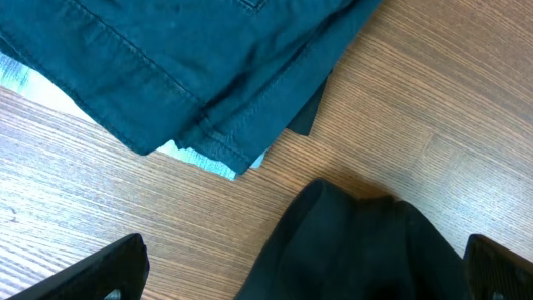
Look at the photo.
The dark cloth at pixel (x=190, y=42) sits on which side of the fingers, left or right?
left
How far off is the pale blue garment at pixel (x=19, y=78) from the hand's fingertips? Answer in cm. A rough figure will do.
22
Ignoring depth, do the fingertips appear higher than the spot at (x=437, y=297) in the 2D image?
yes
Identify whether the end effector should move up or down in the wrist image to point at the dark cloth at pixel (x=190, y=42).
up
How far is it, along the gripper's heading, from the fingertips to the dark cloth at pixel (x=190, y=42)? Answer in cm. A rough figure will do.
9
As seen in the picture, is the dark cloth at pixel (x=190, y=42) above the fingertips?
yes
